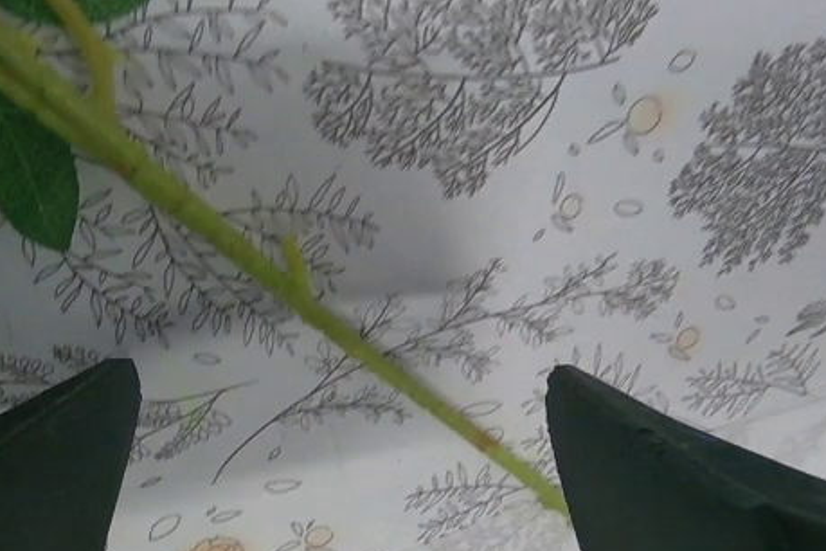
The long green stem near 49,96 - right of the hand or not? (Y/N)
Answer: N
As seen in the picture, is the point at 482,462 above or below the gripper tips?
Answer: The point at 482,462 appears below the gripper tips in the picture.
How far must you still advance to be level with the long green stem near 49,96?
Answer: 17 mm from the fingertips.
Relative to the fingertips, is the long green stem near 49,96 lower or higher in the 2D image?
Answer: The long green stem near 49,96 is higher in the 2D image.
